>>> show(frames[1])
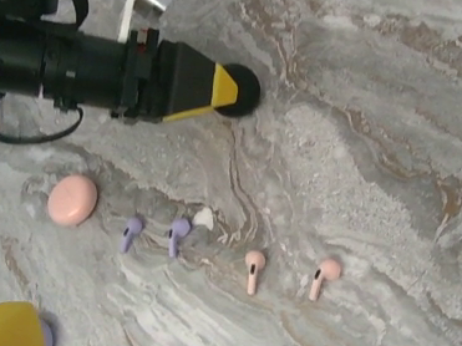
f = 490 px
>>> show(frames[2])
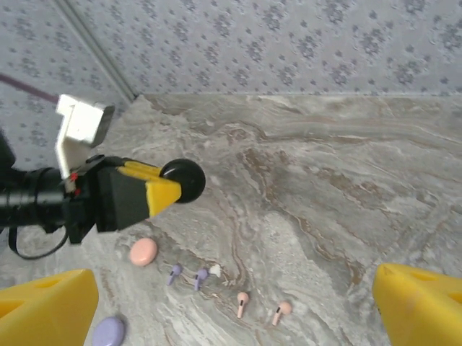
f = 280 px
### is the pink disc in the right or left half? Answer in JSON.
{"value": "left"}

